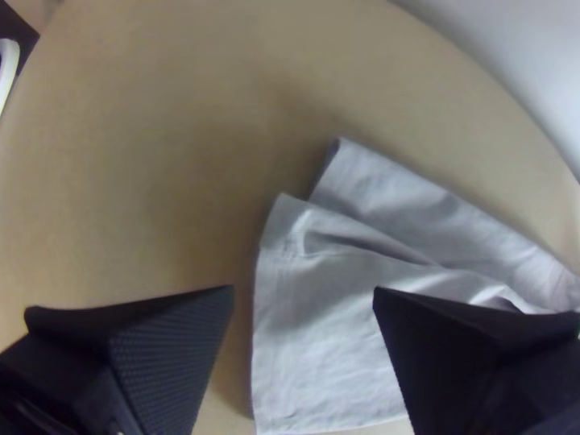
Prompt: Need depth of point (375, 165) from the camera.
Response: about 17.5 cm

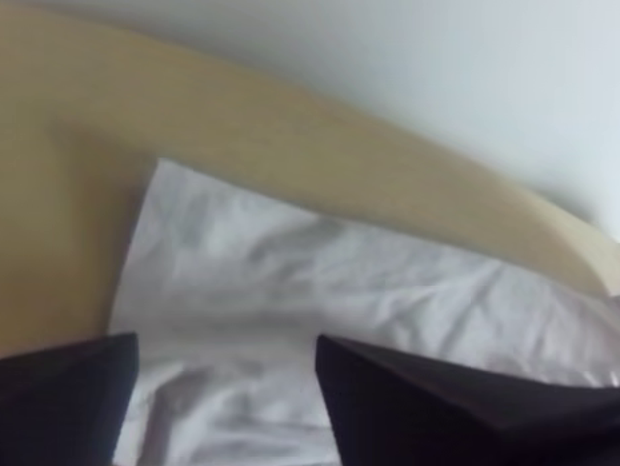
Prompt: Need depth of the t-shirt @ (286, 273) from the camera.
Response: about 23.0 cm

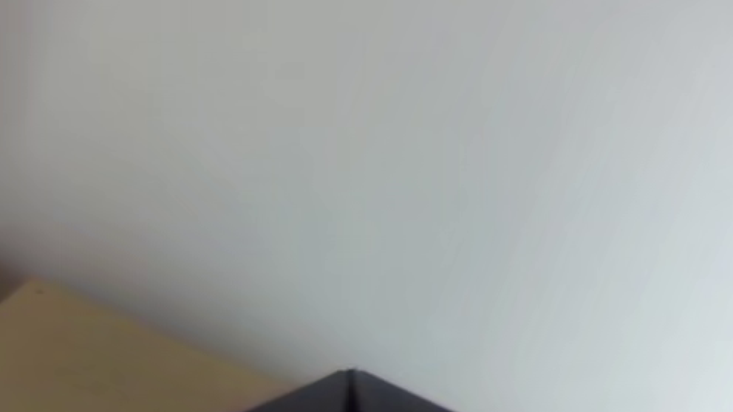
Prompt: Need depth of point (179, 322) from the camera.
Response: about 70.1 cm

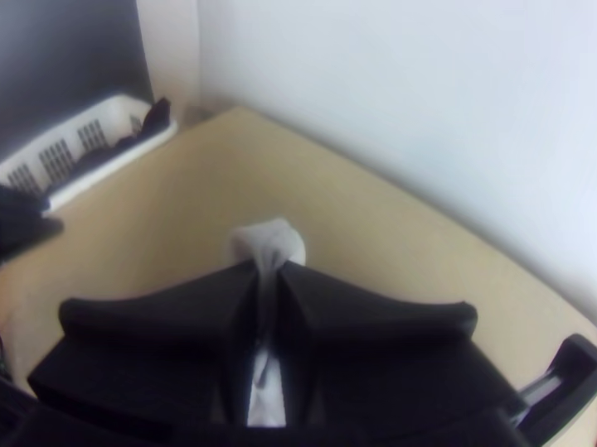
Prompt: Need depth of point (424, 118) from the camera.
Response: about 46.5 cm

